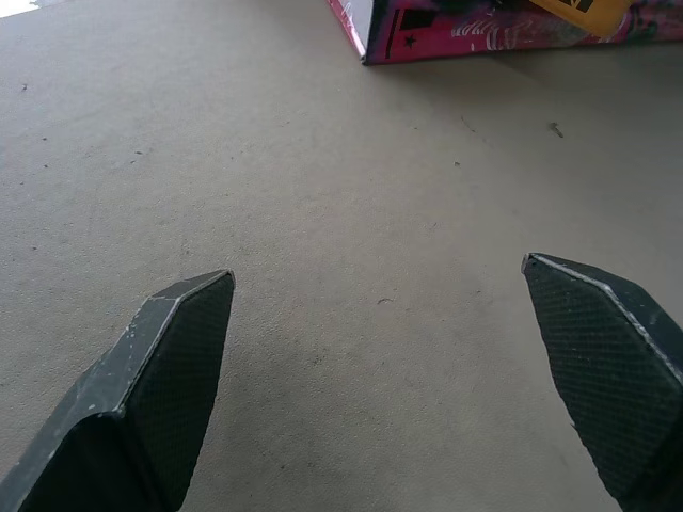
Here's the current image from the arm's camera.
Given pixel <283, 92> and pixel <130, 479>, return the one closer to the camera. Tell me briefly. Pixel <130, 479>, it seems.
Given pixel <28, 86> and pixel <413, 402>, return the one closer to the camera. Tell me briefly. Pixel <413, 402>, it seems.
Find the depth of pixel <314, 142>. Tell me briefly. 16.2 cm, roughly.
